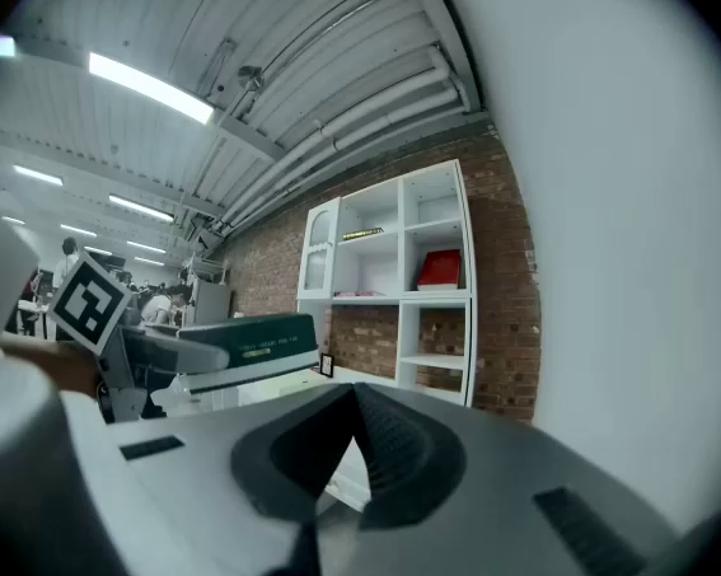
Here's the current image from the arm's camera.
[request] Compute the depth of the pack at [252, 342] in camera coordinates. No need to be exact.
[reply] 19 cm
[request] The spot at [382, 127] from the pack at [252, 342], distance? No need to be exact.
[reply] 160 cm
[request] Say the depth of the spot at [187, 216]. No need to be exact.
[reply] 301 cm
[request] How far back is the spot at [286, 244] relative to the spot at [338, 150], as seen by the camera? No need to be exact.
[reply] 58 cm
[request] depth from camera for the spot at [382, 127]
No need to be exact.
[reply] 117 cm
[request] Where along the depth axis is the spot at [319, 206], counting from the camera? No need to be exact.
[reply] 124 cm
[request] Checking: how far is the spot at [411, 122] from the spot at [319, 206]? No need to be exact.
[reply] 94 cm
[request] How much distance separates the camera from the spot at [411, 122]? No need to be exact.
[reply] 114 cm
